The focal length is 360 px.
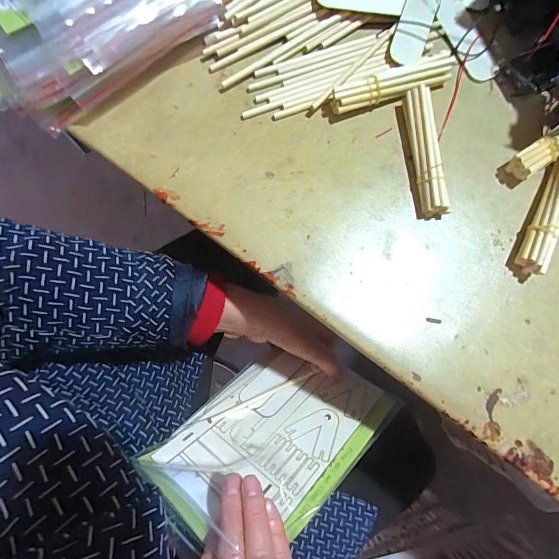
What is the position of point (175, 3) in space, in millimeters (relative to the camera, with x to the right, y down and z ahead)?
(-76, -202, 263)

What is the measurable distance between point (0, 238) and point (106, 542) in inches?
8.75

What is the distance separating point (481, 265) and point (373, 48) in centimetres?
20.2

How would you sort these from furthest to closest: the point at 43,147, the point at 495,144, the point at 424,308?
the point at 43,147, the point at 495,144, the point at 424,308

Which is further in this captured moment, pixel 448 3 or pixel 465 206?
pixel 448 3

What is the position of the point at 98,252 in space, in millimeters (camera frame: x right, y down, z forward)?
(-150, -22, 298)

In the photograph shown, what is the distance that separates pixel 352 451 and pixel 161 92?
13.97 inches

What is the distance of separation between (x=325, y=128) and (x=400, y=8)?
127 millimetres

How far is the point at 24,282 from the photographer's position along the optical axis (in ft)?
0.87

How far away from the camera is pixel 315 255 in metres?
0.27

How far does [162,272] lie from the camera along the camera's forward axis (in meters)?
0.31

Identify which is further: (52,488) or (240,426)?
(240,426)

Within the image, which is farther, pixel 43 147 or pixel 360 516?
pixel 43 147

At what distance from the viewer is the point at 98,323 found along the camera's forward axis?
0.29 m

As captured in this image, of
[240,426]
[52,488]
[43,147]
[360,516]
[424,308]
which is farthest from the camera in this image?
[43,147]

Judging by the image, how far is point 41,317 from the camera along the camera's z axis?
0.28 meters

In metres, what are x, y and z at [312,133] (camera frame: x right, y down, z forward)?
(0.027, -0.121, 0.296)

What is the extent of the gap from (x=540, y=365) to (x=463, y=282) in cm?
7.9

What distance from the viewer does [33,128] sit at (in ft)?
3.29

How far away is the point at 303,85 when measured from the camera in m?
0.30

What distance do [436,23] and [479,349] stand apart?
0.28 m

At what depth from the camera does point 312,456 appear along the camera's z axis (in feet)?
1.04

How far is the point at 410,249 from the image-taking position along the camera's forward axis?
275 millimetres
